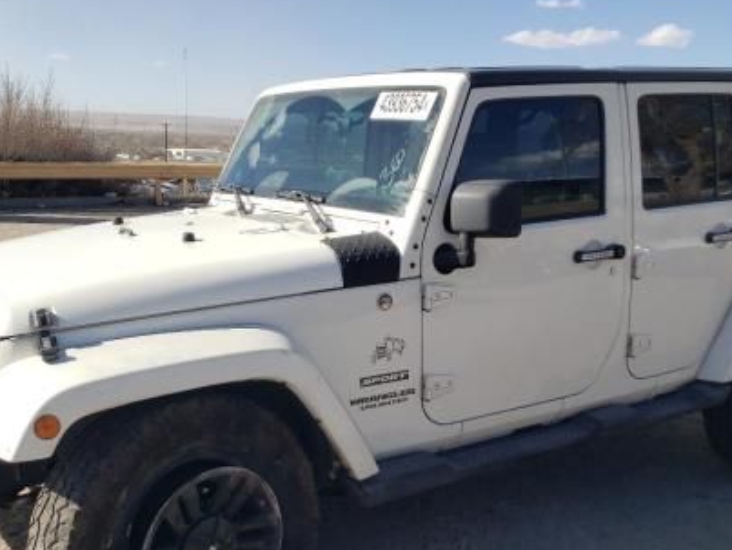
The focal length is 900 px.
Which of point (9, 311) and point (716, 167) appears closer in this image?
point (9, 311)

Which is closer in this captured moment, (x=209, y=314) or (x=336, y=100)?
(x=209, y=314)

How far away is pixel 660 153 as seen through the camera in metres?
4.05

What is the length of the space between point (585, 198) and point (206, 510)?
2008mm

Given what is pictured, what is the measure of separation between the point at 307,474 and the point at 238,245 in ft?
2.83

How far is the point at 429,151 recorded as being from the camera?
335 centimetres

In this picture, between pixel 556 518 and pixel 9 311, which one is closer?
pixel 9 311

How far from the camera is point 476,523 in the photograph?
4.03m

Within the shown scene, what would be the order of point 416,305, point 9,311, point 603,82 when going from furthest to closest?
point 603,82, point 416,305, point 9,311

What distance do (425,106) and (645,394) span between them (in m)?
1.78

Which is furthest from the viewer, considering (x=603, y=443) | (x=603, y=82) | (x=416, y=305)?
(x=603, y=443)

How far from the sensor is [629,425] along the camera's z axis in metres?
3.97

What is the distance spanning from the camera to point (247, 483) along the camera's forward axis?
2.96 m

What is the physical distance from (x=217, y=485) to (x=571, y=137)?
6.65ft

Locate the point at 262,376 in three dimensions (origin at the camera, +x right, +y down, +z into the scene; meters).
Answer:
(-0.33, 0.32, 2.83)

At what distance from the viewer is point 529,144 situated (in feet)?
11.9

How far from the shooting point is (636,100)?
157 inches

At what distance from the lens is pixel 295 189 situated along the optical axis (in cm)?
386

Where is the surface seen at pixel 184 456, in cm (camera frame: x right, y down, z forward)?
(-57, 57, 282)

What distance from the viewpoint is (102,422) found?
2775mm

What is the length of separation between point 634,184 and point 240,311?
191cm

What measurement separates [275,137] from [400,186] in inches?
42.6

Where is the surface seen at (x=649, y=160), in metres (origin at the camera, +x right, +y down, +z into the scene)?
(1.25, -0.51, 4.00)
